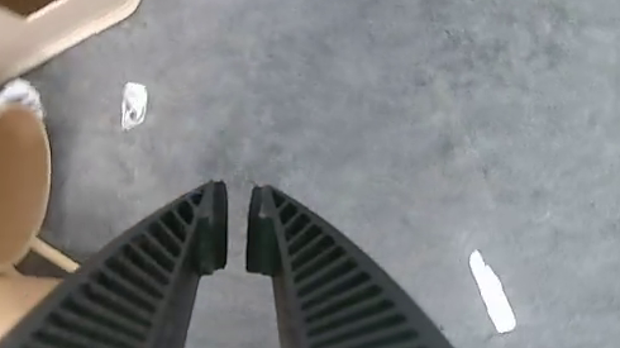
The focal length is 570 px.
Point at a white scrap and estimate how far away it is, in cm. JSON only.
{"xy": [490, 285], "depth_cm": 29.4}
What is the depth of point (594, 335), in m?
0.294
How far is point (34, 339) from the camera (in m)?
0.083
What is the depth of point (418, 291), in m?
0.293
